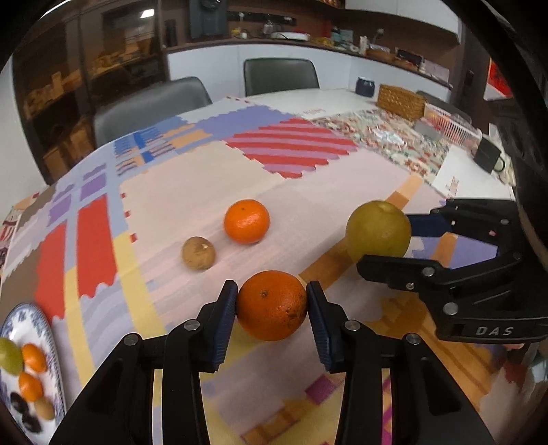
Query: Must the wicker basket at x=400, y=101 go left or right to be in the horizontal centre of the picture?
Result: left
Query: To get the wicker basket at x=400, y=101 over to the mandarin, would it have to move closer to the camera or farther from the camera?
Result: closer
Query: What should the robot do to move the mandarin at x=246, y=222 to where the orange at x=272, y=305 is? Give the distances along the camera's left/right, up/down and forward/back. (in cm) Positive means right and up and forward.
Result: +2.0, -4.6, -6.2
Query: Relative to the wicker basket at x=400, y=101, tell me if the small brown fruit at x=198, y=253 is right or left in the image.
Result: left
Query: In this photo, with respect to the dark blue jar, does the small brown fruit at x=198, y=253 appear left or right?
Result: left
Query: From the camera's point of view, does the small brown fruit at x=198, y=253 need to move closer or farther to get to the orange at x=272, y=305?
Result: closer
